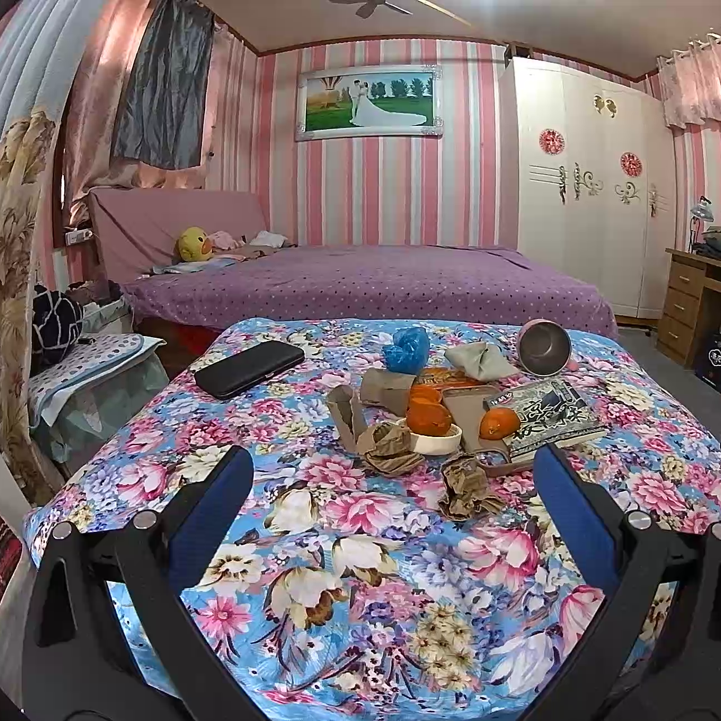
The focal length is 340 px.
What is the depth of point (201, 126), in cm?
165.2
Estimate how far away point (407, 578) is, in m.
0.183
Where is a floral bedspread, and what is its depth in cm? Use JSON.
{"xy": [340, 599], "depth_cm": 16.7}
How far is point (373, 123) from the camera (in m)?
2.575
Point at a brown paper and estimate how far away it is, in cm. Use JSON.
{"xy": [386, 389], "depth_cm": 36.5}
